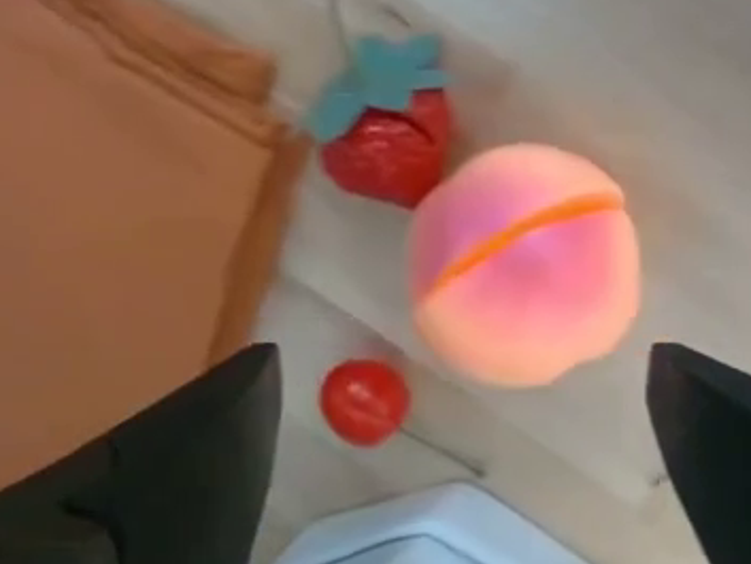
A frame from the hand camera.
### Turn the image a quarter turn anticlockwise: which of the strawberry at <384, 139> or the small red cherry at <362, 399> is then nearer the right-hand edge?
the small red cherry

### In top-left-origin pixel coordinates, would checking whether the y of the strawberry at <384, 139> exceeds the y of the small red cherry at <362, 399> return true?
no

